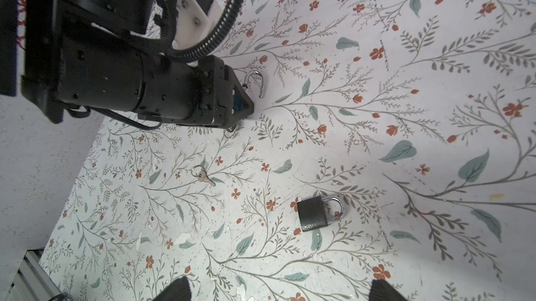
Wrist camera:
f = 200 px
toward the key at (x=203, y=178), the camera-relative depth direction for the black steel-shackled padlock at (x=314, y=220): farther
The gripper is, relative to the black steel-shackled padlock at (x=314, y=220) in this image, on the left.
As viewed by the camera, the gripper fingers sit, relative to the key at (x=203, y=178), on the right.
